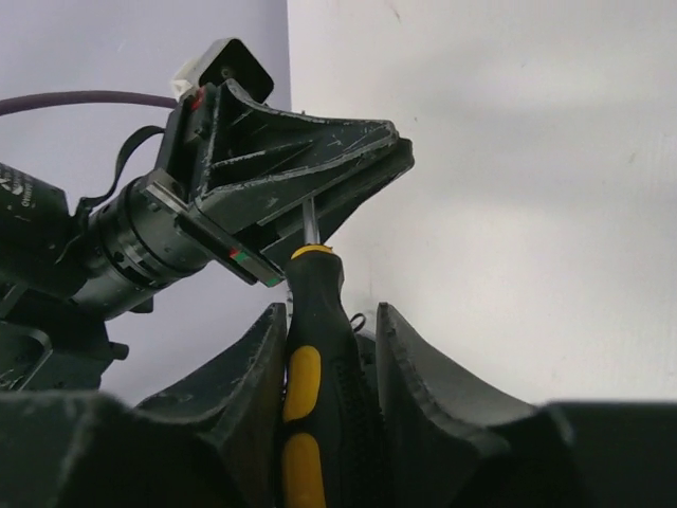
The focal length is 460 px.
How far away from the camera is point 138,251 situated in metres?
0.23

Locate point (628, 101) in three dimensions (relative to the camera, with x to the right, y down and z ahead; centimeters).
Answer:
(20.1, -10.6, 31.4)

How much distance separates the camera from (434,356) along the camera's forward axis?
3.82 inches

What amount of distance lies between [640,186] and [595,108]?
67 millimetres

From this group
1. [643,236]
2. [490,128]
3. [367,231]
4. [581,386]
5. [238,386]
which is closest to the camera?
[238,386]

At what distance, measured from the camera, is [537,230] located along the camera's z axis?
38.8 cm

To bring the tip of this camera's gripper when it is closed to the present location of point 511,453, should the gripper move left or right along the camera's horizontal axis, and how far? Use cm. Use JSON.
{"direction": "right", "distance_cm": 2.0}

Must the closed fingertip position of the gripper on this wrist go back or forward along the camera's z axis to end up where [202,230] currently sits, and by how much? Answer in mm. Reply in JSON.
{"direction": "forward", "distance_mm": 50}

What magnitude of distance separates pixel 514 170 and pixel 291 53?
45.5 centimetres

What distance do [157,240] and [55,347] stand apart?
3.45 inches

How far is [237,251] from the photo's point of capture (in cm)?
20.6

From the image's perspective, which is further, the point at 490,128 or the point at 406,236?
the point at 406,236

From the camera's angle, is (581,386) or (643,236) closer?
(643,236)

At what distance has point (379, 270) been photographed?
0.59 meters

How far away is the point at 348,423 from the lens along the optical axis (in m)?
0.10

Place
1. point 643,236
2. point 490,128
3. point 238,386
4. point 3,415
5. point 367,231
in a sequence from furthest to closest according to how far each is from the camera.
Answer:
point 367,231 > point 490,128 > point 643,236 > point 238,386 > point 3,415

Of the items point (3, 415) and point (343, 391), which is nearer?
point (3, 415)

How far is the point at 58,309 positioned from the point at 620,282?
0.37m

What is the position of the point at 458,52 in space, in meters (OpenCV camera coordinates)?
(0.113, -0.192, 0.431)

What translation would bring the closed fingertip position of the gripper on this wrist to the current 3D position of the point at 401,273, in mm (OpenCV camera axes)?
(78, 6, 404)

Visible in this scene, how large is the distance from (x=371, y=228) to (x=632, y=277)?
319 mm

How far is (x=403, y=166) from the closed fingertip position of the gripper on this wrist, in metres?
0.07

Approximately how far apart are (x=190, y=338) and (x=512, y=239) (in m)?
0.56

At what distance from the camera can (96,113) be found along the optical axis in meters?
0.62

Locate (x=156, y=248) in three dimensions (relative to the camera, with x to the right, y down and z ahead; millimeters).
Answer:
(-92, -3, 226)

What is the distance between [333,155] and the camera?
0.610 ft

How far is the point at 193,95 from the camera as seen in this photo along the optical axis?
0.779 ft
